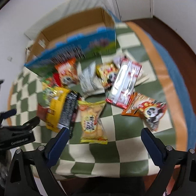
Q1. From the camera, how far is the cardboard box near (73, 32)? [inches] Roughly is fine. Don't use digits.
A1. Thirteen inches.

Q2. From the camera, how far is the orange panda packet near (147, 111)? [inches] Roughly is fine. Don't use digits.
A2. Seven inches.

Q3. From the camera, how far is the long red-and-silver pack near (124, 85)? [inches] Roughly is fine. Don't use digits.
A3. Nine inches.

Q4. From the camera, how far is the green-and-white checked cloth near (129, 145)? [inches] Roughly is fine. Don't use digits.
A4. Eight inches.

Q5. From the camera, how far is the pale yellow cracker bag near (92, 119)? [inches] Roughly is fine. Don't use digits.
A5. Nine inches.

